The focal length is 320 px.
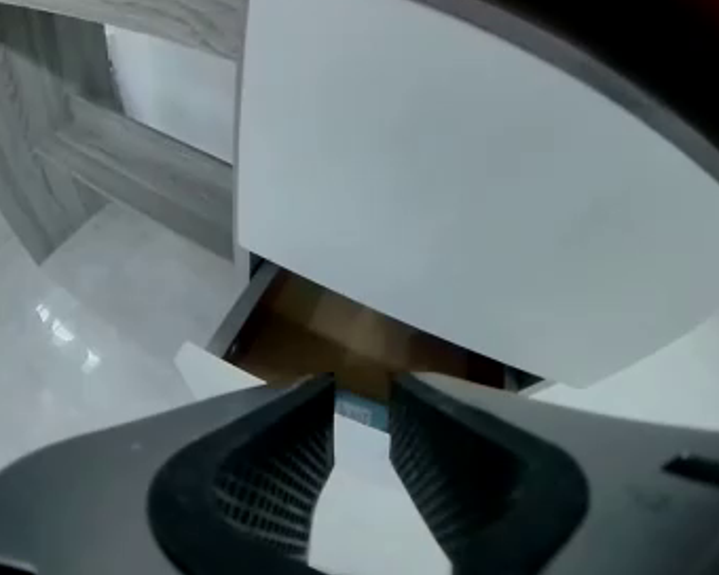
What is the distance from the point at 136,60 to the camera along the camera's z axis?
16.65 inches

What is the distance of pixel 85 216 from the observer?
0.660 m

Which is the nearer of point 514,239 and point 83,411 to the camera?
point 514,239

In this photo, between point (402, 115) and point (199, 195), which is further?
point (199, 195)

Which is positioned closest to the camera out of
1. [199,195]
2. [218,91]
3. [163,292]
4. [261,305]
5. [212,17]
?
[212,17]

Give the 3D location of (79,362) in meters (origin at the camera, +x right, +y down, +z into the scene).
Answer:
(-0.567, 0.181, 0.543)

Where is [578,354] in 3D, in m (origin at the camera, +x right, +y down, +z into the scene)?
(0.096, 0.033, 0.129)

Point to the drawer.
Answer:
(333,330)

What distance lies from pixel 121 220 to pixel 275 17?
881 millimetres

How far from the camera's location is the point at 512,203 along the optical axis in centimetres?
8.3

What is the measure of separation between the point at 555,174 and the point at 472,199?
24 millimetres

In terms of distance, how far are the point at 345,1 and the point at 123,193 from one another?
57.3 centimetres

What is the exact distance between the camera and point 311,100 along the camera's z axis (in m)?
0.077

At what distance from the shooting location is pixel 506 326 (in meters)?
0.127

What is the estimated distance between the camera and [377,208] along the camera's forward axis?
100 millimetres

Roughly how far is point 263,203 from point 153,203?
1.536ft

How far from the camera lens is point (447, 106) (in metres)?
0.068

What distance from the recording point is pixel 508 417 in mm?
69
